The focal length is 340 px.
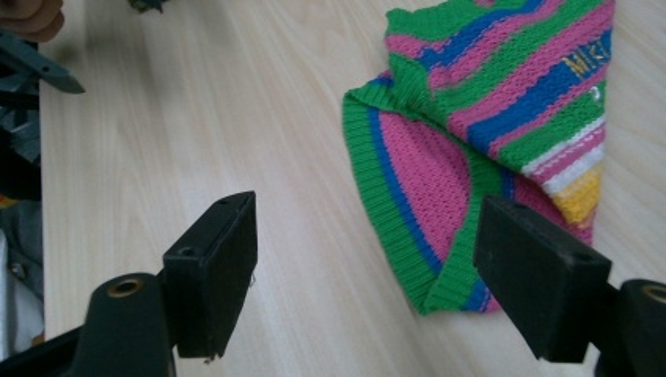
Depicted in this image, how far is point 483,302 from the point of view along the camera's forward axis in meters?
0.161

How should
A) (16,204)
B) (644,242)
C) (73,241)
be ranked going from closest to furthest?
(644,242), (73,241), (16,204)

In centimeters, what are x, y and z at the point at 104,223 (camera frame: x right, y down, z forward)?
(-15.8, 2.5, 23.5)

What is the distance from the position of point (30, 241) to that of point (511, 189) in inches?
17.99

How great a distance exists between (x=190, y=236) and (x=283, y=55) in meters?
0.218

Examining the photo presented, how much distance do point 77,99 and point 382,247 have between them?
28.8 centimetres

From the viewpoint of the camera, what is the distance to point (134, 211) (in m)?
0.234

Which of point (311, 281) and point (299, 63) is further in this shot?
point (299, 63)

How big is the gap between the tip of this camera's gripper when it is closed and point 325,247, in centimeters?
8.9

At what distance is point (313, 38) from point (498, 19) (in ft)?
0.421

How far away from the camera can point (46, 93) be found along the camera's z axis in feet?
0.993

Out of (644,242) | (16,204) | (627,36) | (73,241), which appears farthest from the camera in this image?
(16,204)

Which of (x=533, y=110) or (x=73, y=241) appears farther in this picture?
(x=73, y=241)

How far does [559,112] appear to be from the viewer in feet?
0.579

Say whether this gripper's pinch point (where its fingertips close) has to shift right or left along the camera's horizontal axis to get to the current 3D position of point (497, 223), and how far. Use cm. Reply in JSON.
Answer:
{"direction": "right", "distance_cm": 3.4}

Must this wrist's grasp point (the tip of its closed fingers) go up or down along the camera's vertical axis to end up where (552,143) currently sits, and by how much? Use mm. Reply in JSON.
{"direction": "up", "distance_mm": 28}

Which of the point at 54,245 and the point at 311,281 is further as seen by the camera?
the point at 54,245

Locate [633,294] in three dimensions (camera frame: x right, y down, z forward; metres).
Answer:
(0.053, 0.019, 0.060)

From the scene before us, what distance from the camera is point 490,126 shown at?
173 millimetres

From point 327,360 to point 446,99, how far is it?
0.148 meters

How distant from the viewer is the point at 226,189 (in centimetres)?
22.5

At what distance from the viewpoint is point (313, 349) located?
176 mm

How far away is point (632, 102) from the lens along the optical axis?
191 millimetres

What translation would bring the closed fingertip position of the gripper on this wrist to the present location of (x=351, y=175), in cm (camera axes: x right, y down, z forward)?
(0.3, -1.5, 9.8)

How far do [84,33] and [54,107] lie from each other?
0.085m

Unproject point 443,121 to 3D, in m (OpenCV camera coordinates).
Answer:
(0.060, -0.036, 0.183)

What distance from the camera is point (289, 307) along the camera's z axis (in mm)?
187
